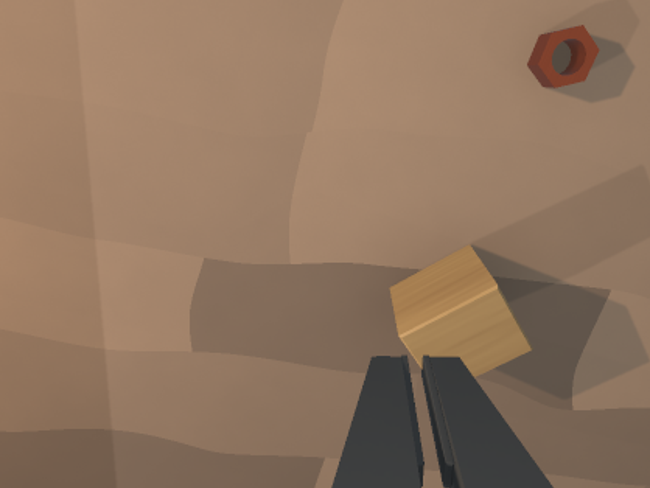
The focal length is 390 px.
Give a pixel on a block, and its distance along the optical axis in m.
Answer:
[457,314], 0.145 m

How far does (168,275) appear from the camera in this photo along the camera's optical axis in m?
0.190

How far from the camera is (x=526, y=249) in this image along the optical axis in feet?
0.568

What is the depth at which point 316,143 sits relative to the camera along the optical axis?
0.160m

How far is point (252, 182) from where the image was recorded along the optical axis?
16.9cm

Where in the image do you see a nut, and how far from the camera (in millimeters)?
[577,56], 135 millimeters

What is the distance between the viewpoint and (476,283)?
5.83 inches

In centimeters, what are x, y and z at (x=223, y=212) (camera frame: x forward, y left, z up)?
(17.5, 4.3, 1.5)

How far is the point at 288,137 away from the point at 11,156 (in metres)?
0.112

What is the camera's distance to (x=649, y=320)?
0.606 feet

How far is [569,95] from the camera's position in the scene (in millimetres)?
145

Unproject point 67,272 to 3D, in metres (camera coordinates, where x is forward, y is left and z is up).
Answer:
(0.192, 0.115, -0.012)

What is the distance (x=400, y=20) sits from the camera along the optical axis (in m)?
0.139
